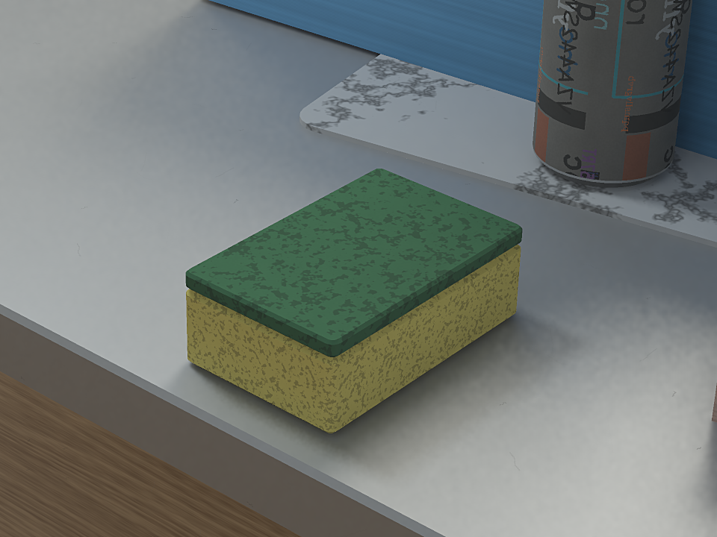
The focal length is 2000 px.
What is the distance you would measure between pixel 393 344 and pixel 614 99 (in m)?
0.158

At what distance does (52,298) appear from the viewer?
26.18 inches

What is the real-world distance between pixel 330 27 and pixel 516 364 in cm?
25.3

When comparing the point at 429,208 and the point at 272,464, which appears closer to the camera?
the point at 272,464

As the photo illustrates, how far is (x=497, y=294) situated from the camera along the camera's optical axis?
646 mm

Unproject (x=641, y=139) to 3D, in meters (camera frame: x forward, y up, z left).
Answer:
(0.725, 0.047, -0.103)

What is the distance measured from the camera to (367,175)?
673 millimetres

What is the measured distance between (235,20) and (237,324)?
28.6cm

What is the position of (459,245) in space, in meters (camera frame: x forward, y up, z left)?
(0.634, 0.007, -0.032)

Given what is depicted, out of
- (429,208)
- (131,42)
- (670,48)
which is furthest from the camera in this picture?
(131,42)

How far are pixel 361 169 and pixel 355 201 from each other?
0.308 ft

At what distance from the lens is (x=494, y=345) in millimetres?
647

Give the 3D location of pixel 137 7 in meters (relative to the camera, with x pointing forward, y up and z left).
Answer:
(0.875, 0.114, 0.097)

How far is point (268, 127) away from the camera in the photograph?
2.552 feet

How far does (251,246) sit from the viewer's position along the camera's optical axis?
0.630 m

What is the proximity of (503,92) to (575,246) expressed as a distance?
0.121 metres

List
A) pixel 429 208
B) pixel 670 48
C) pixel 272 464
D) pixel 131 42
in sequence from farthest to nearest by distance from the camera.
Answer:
pixel 131 42 > pixel 670 48 > pixel 429 208 > pixel 272 464

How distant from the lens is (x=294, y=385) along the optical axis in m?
0.601

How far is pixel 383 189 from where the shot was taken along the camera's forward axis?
665 millimetres

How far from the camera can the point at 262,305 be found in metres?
0.600

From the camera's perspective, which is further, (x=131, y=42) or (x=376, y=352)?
(x=131, y=42)

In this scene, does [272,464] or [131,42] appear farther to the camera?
[131,42]

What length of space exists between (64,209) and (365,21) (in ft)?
0.582
